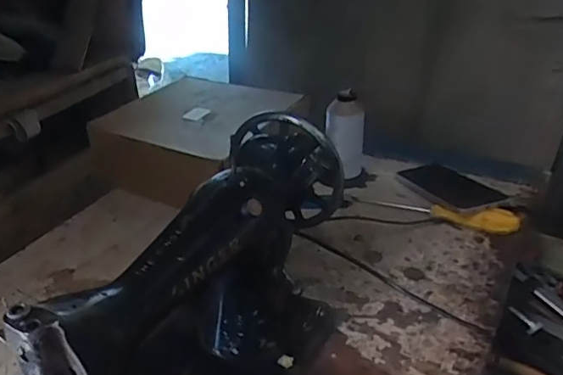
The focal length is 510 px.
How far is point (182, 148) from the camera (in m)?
0.775
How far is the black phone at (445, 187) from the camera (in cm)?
74.4
